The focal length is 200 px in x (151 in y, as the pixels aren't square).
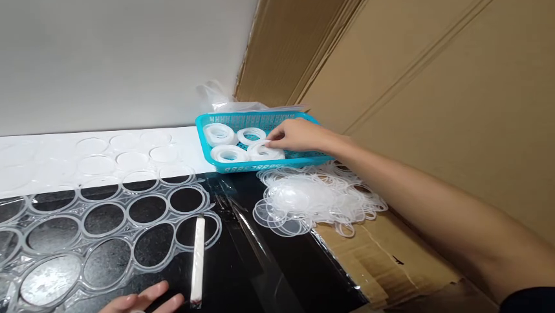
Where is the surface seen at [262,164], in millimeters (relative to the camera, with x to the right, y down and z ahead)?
(-31, 21, 397)

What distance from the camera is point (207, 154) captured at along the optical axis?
0.34 m

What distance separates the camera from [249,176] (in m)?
0.40

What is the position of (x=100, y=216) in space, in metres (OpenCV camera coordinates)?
(-0.254, 0.117, 0.237)

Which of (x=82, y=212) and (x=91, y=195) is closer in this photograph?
(x=82, y=212)

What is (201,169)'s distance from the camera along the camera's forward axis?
37.3 cm

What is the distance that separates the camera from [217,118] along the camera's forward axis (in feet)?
1.49

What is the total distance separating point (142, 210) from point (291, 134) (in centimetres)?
29.7

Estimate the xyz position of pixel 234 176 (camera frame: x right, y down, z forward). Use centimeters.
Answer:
(-8.4, 5.3, 39.0)

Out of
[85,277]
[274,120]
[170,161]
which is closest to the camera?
[85,277]

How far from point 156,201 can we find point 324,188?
28.6cm

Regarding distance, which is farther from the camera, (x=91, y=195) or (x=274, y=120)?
(x=274, y=120)

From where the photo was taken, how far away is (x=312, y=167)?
46.5 cm

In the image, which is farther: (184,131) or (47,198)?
(184,131)

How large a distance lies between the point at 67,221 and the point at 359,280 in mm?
420

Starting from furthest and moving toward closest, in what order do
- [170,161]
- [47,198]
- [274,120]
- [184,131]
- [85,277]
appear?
[274,120] > [184,131] > [170,161] > [47,198] > [85,277]

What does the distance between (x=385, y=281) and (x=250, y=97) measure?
493mm

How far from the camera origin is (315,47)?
1.445 ft

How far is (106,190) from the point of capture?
0.27 metres

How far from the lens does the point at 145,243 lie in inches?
9.28

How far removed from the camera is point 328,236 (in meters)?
0.35

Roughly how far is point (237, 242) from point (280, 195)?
0.13 meters

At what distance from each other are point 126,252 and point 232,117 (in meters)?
0.39
